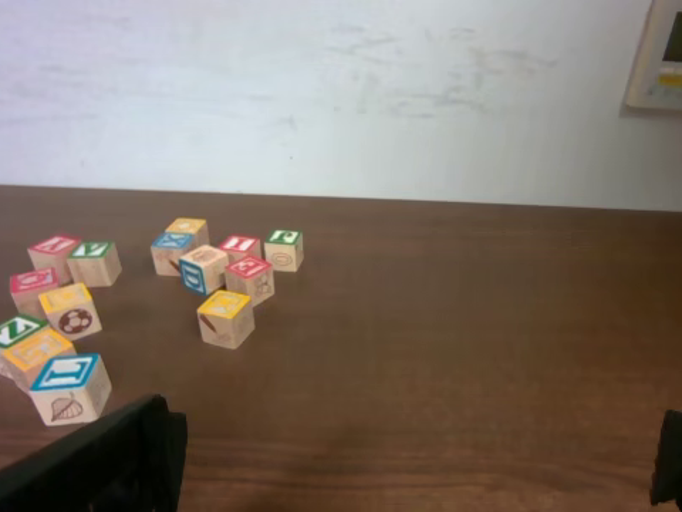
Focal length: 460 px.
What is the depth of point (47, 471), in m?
0.060
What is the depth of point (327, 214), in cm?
58.2
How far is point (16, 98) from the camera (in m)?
0.548
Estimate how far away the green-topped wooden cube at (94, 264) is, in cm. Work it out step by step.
True span ~ 4.0 cm
Edges: (94, 242), (94, 286)
Span in pixels = 286 - 242 = 44 px
Distance = focal length * true span / span in pixels = 460 * 4.0 / 44 = 41.8 cm
